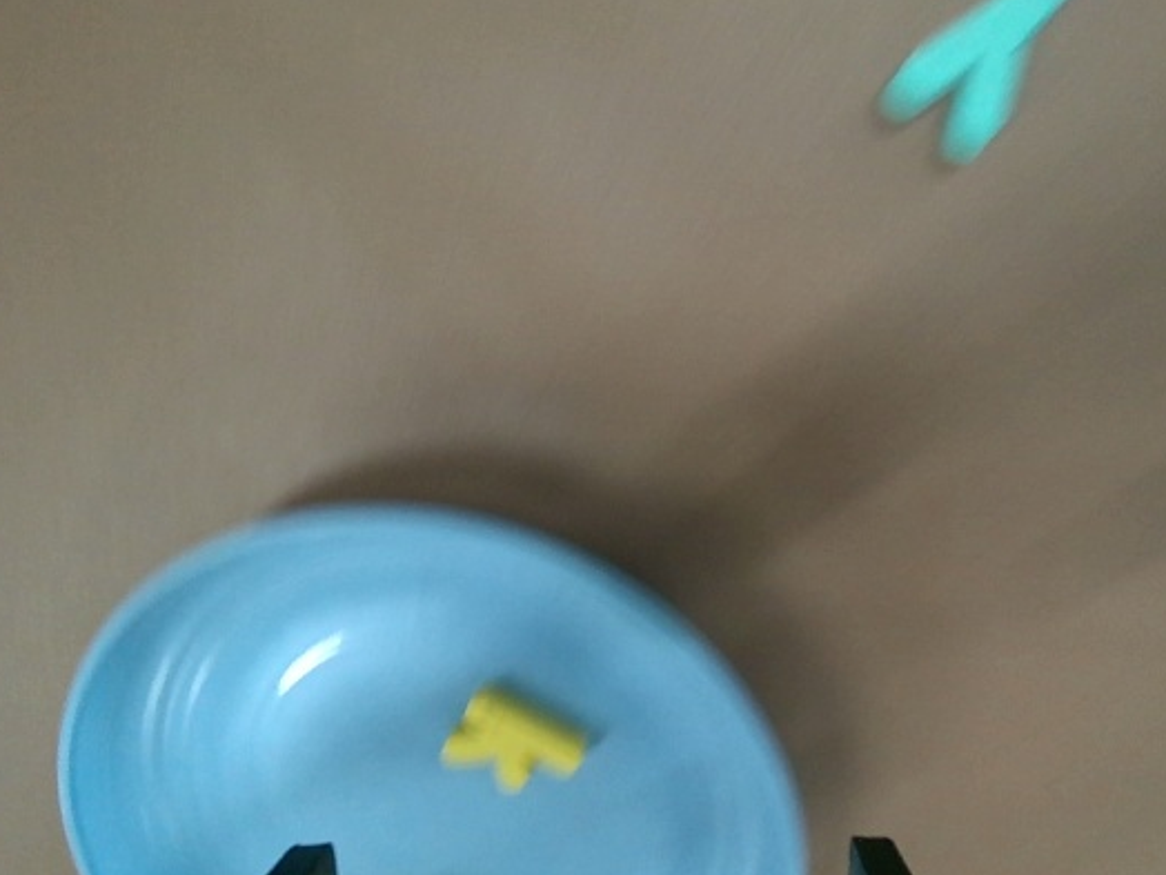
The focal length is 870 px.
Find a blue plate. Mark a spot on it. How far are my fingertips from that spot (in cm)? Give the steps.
Where the fingertips would meet: at (598, 856), depth ≈ 16.4 cm
Blue plate: at (268, 704), depth ≈ 23.4 cm
Forward = object depth − fingertip depth = 23.4 − 16.4 = 7.0 cm
Right of the fingertips ≈ -9.4 cm
Down from the fingertips ≈ -1.5 cm
Distance = √(forward² + right² + down²) = √(7.0² + (-9.4)² + (-1.5)²) = 11.8 cm
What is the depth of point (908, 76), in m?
0.169
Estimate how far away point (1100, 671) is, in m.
0.217
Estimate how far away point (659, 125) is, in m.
0.181
